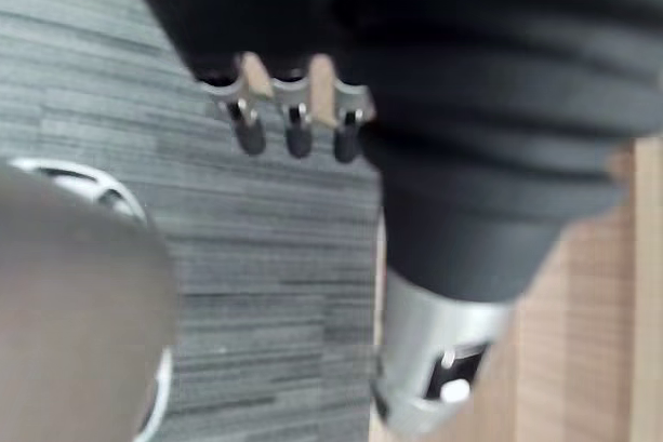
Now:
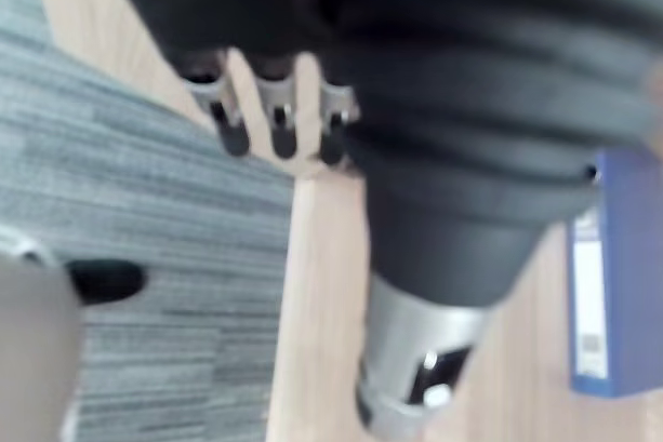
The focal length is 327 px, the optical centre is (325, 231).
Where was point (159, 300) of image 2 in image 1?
[276, 272]
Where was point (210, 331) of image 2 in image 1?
[318, 297]
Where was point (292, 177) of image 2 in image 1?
hidden
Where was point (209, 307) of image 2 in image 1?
[315, 276]
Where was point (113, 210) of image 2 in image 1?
[231, 195]
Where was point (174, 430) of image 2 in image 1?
[298, 381]
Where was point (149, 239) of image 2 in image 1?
[262, 219]
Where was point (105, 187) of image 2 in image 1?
[223, 175]
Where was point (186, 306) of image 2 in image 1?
[297, 276]
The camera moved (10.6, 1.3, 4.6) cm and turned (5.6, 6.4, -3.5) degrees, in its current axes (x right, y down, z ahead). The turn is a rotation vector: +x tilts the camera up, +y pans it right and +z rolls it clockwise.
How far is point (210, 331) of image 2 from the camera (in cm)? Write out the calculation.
Match in image 1: (318, 297)
Lens distortion: small
Corrected for the turn = (318, 297) rotated by (-5.6, -6.4, 3.5) degrees = (275, 330)
Disparity in x = 275 − 210 = 65 px
Pixels from centre = 275 − 325 = -50 px
Depth = (focal length × move right − pixels from centre × move ahead) / disparity = (327 × 10.6 − (-50) × 4.6) / 65 = (3466.2 − (-230)) / 65 = 3696.2 / 65 = 56.9 cm
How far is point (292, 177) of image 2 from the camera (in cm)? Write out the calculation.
Match in image 1: hidden, so can't triangulate
Depth ≈ 68.8 cm
